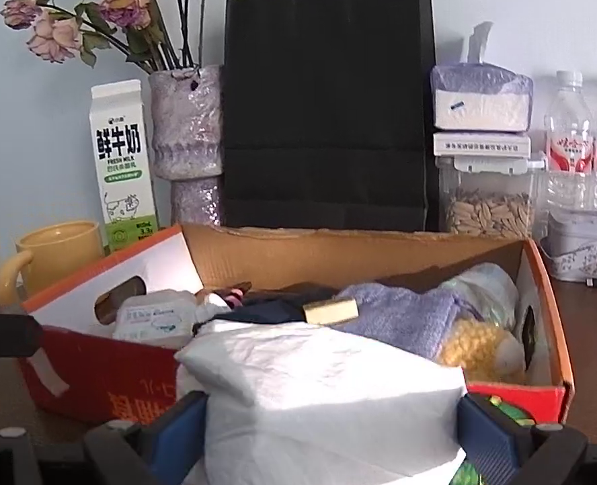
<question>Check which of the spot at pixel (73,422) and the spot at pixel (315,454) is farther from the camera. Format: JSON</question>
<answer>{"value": "spot at pixel (73,422)"}</answer>
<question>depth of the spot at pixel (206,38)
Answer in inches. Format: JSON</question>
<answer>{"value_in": 27.7}</answer>
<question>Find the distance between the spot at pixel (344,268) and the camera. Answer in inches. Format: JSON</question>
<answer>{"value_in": 17.2}</answer>
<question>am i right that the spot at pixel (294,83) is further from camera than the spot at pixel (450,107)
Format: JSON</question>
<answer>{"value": true}</answer>
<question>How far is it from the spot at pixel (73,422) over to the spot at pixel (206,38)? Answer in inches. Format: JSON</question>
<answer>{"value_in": 23.3}</answer>
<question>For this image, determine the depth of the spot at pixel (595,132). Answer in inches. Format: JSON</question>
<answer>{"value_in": 19.8}</answer>
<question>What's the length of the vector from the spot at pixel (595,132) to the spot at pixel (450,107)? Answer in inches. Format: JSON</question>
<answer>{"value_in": 7.8}</answer>
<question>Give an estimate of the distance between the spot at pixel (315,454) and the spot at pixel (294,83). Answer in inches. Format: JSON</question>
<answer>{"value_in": 20.1}</answer>
